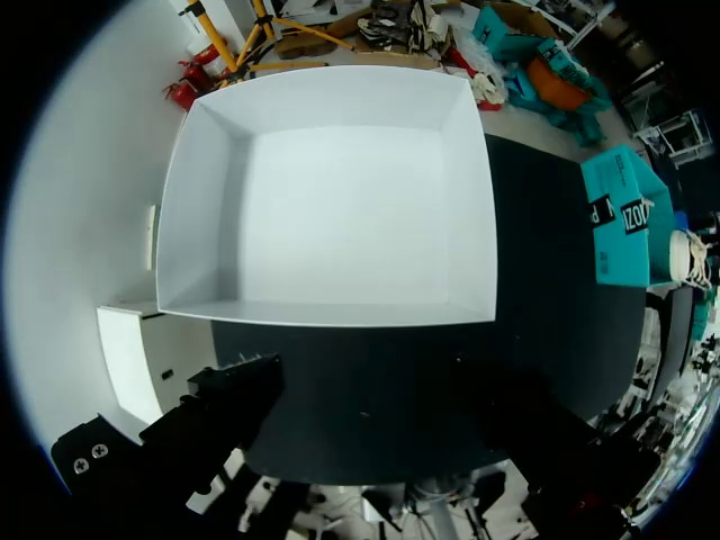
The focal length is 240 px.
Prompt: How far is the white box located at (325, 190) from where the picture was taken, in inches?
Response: I'd estimate 13.4 in.

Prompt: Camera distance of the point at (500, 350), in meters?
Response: It's 0.347 m away.

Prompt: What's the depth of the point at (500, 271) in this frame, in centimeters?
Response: The camera is 34.5 cm from the point at (500, 271).

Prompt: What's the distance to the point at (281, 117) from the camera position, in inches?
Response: Roughly 11.8 in from the viewpoint.

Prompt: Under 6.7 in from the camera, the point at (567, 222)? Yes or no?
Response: no

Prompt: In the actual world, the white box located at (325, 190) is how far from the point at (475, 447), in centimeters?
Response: About 55.0 cm.

